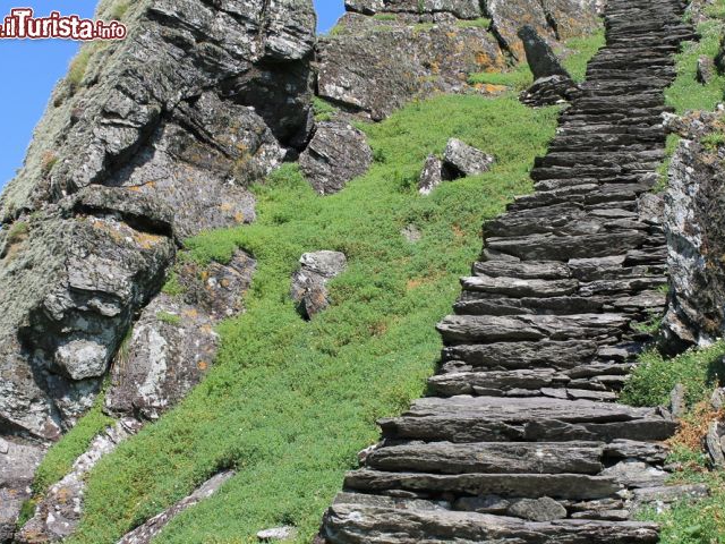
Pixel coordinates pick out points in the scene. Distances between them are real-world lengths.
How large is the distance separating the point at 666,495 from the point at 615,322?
178 inches

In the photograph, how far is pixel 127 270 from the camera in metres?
17.6

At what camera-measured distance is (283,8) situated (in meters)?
24.9

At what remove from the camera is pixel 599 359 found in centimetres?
1256

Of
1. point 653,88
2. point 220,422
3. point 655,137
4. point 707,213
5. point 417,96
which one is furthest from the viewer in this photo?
point 417,96

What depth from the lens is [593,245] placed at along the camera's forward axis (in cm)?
1536

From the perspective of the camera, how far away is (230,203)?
2224 cm

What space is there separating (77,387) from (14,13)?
12.2 metres

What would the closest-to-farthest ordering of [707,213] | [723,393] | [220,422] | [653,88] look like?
[723,393] → [707,213] → [220,422] → [653,88]

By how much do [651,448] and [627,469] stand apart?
41cm

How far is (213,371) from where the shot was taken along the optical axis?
17306 millimetres

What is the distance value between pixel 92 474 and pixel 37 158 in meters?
11.4

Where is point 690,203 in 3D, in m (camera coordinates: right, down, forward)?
(4.98, -1.04, 12.53)

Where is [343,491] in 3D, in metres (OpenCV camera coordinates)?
(-0.24, 2.81, 10.58)

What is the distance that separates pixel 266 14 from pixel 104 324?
11.9 meters

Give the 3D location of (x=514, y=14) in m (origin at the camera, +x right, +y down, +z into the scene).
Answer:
(5.99, -10.13, 32.45)

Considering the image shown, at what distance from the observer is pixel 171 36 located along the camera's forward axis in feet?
73.9

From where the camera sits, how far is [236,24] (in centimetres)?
2393

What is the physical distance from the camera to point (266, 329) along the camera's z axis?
1787cm

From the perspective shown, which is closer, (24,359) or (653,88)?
(24,359)

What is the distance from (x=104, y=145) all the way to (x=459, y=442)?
13171 millimetres

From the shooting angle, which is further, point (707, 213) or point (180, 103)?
point (180, 103)

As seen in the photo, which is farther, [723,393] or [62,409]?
[62,409]
